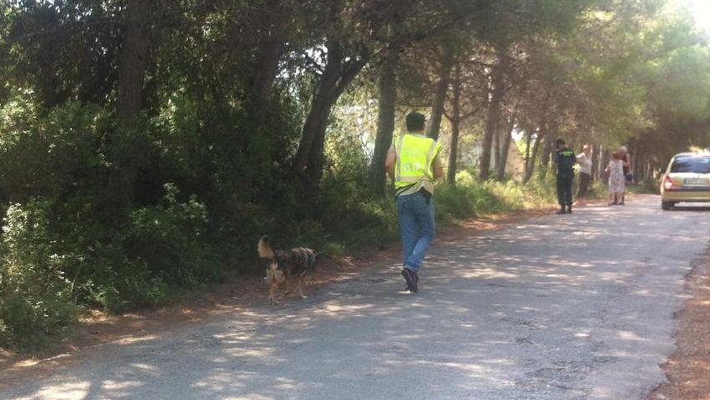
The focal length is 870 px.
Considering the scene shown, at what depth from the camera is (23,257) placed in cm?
888

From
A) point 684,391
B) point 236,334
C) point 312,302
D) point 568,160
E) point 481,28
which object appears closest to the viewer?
point 684,391

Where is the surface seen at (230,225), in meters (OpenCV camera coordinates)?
(-1.67, 0.34, 11.69)

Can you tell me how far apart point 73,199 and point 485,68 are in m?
14.7

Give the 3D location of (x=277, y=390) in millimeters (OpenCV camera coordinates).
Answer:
(-530, 1304, 5973)

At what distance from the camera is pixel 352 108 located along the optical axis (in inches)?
829

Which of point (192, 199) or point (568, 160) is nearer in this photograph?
point (192, 199)

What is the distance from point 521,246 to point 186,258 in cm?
624

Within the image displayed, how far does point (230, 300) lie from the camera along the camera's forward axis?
10.2 meters

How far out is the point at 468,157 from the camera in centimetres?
5138

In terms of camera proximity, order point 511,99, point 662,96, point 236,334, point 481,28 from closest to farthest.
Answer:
point 236,334 → point 481,28 → point 511,99 → point 662,96

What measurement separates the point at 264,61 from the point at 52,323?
585cm

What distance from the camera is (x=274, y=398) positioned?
5778mm

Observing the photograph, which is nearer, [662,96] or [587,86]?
[587,86]

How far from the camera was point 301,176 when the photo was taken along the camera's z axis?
13907 millimetres

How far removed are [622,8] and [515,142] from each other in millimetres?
35478

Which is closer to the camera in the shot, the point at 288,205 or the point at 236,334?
the point at 236,334

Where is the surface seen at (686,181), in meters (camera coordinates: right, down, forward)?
(8.84, -0.50, 23.24)

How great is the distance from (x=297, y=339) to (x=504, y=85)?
17.4 m

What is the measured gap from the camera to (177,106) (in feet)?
35.7

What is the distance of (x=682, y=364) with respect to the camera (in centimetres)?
680

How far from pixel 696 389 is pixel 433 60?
10.3 m

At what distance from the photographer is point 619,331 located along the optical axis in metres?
7.84
